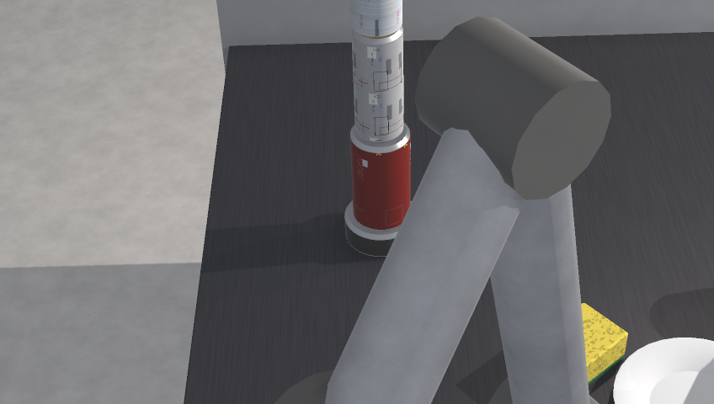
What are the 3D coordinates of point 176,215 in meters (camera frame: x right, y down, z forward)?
(-0.386, 0.028, 2.562)

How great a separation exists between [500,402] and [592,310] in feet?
0.823

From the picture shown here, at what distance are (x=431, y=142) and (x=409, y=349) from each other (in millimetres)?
825

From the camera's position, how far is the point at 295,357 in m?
1.277

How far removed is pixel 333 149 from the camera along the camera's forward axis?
1541 millimetres

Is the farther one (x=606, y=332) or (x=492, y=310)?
(x=492, y=310)

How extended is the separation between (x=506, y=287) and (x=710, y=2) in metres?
0.968

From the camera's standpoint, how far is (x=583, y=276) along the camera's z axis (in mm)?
1356

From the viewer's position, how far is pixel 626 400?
1205 millimetres

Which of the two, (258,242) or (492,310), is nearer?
(492,310)

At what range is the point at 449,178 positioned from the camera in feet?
2.435

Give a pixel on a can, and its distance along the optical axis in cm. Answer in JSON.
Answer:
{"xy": [380, 180], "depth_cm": 131.6}

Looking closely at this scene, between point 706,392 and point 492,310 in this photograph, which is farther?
point 492,310

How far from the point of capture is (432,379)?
2.469 ft

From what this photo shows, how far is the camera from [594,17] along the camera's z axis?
66.92 inches

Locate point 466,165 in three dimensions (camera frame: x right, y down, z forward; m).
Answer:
(0.068, -0.023, 0.739)

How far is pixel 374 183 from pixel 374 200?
0.025m

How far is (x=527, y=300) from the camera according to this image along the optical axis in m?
0.868
